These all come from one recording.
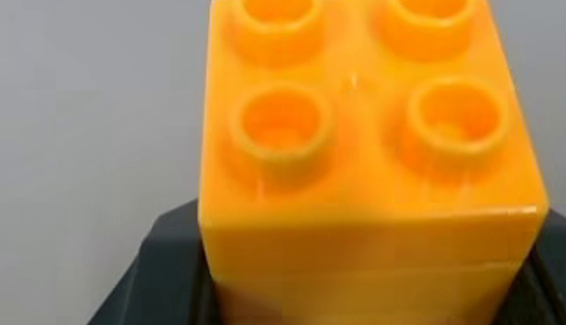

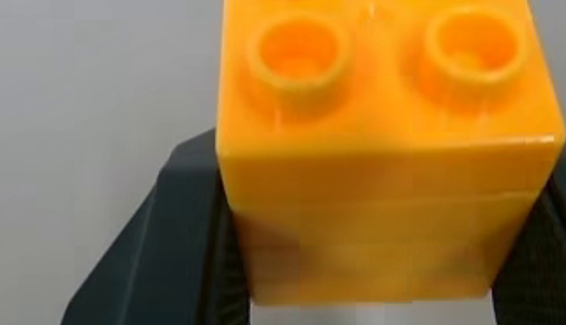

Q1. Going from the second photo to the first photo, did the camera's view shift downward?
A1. no

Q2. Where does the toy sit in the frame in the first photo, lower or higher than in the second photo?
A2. lower

